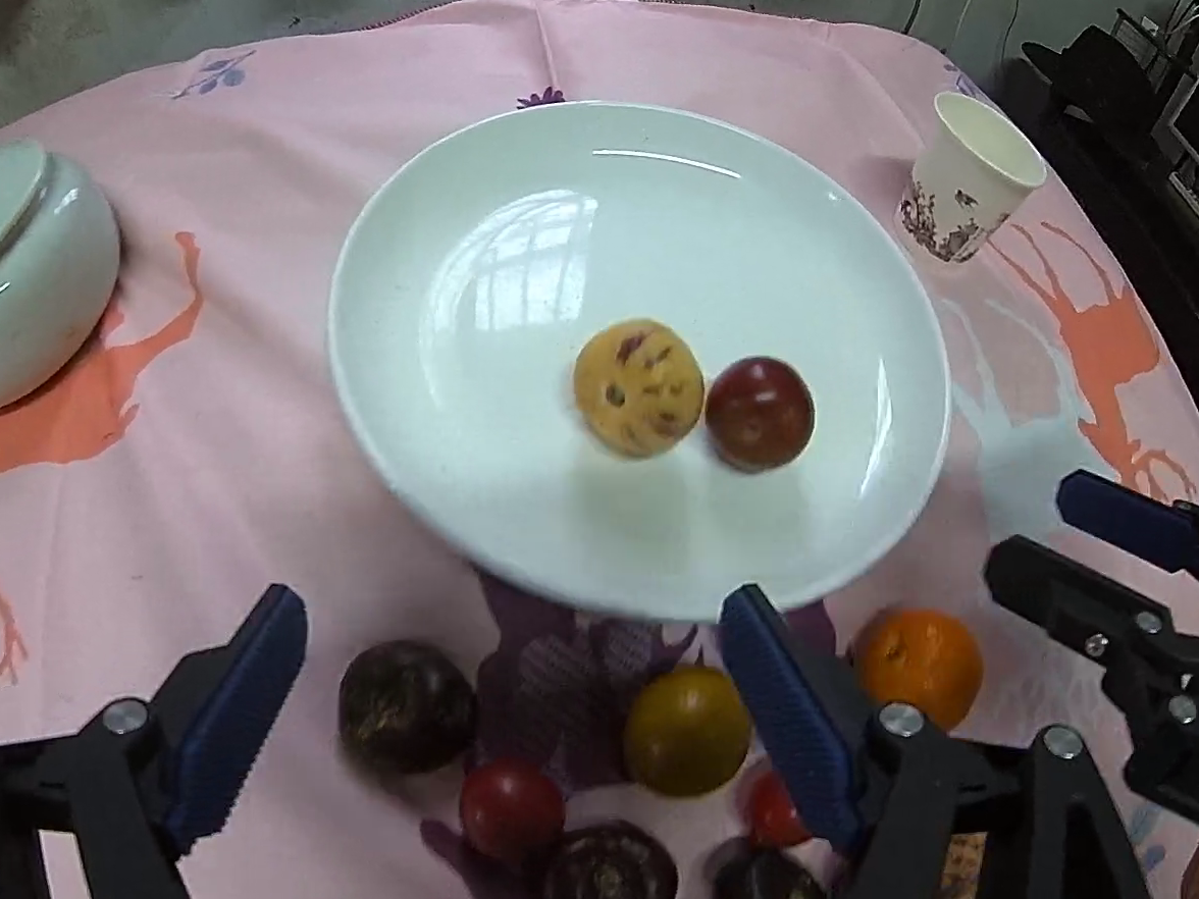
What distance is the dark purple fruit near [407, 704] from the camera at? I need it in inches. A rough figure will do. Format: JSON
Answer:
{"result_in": 7}
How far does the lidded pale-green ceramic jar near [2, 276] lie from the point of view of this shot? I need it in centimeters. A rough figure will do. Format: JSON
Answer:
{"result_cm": 20}
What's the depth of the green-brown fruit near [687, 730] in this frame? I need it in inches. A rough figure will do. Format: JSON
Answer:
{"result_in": 6}
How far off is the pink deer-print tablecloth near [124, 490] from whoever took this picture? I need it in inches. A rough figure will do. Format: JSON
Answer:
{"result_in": 9}
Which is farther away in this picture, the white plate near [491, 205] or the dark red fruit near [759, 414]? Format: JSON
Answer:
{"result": "white plate"}
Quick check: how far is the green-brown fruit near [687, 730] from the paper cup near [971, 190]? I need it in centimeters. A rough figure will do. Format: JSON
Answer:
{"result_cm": 28}
